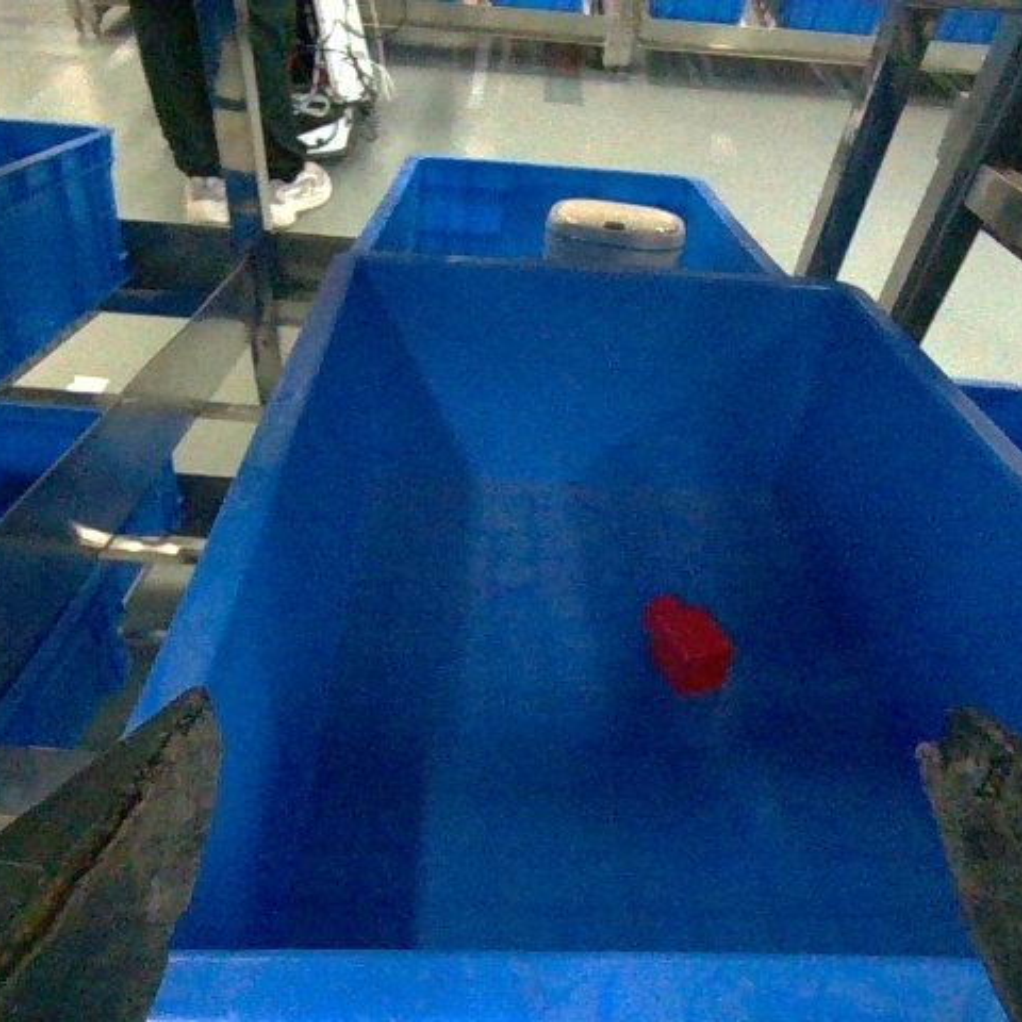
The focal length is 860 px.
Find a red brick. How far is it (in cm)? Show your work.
Pixel: (686, 646)
Edge pixels: (654, 597), (717, 688)
Size in the image = sqrt((717 - 654)^2 + (688 - 597)^2) = 111 px
Physical size ≈ 6.4 cm
Depth = focal length * physical size / size in the image = 860 * 6.4 / 111 = 49.6 cm
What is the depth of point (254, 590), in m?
0.311
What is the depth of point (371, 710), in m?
0.475
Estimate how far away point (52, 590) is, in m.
0.554
